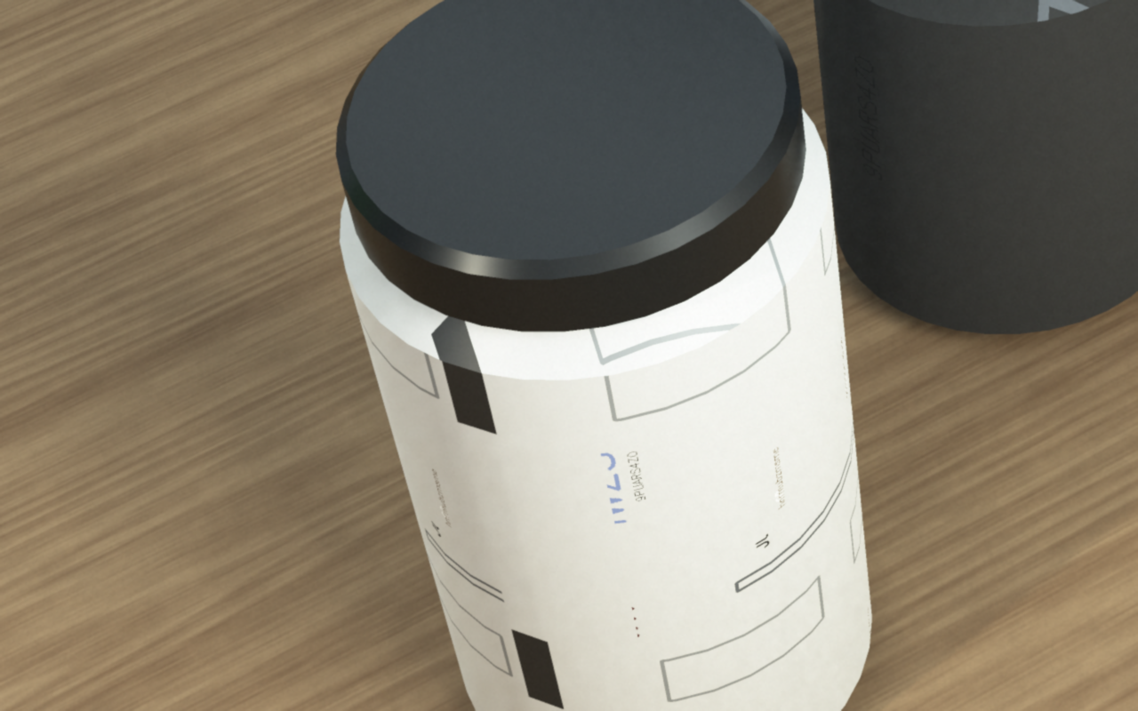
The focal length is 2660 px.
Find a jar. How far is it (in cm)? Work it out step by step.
Pixel: (613, 352)
Endpoints: (378, 380), (843, 336)
Span in the image = √((843 − 378)² + (380 − 336)²) = 467 px
Real span ≈ 7.5 cm
Distance from the camera = focal length × real span ÷ span in the image = 2660 × 7.5 ÷ 467 = 42.7 cm
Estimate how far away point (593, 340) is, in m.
0.391
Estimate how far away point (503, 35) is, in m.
0.416
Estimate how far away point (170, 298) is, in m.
0.586
